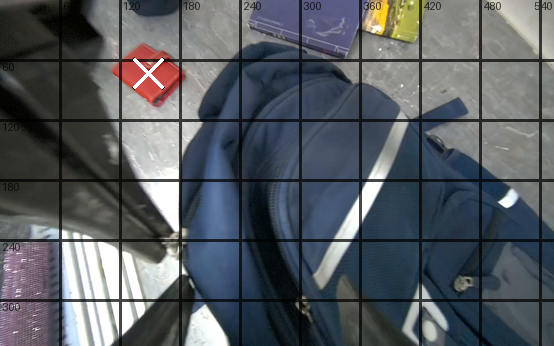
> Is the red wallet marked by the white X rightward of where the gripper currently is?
No.
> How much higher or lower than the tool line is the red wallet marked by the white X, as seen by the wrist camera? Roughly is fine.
It's 8 cm up.
